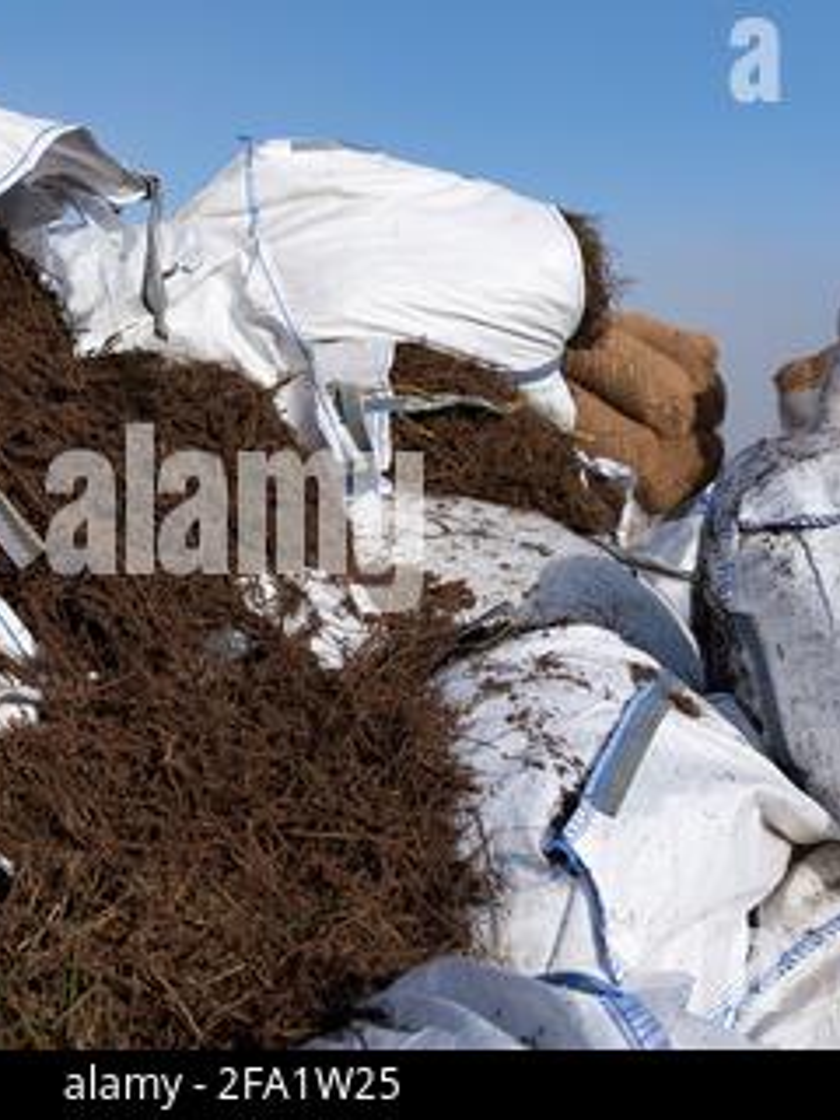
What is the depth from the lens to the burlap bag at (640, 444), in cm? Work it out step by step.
Edges: (577, 405), (724, 456)
Real size parallel to the image plane ≈ 34.3 cm
Size in the image = √((724 − 577)² + (456 − 405)²) = 156 px
Focal length ≈ 1840 px
Depth = focal length × real size ÷ size in the image = 1840 × 34.3 ÷ 156 = 404.6 cm
